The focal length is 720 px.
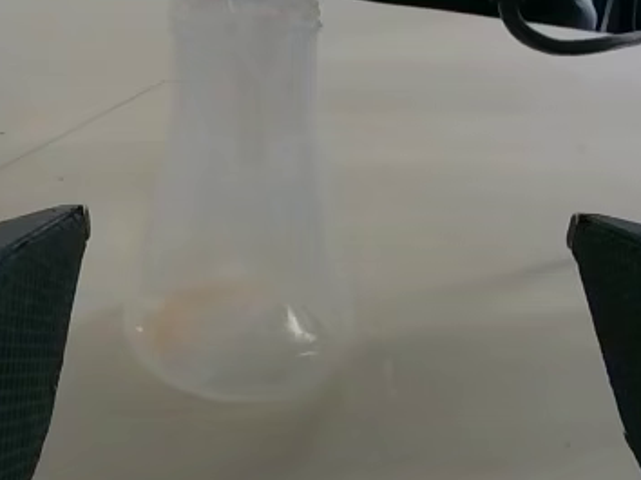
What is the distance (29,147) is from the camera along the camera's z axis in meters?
0.397

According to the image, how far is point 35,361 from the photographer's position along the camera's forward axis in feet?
0.261

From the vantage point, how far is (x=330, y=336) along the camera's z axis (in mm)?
264

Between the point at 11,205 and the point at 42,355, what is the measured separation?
0.940ft

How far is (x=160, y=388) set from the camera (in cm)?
23.7

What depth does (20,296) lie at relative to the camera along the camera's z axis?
0.246 feet

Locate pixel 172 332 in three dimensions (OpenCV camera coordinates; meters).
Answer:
(-0.053, 0.033, 0.257)

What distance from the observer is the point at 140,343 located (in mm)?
252

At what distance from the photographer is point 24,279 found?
76 millimetres

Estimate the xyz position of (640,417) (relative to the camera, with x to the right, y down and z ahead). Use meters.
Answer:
(0.038, 0.021, 0.087)

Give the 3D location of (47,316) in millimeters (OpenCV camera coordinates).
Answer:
(-32, 9, 84)

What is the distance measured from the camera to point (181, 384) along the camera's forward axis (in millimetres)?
240

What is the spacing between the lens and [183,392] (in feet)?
0.778
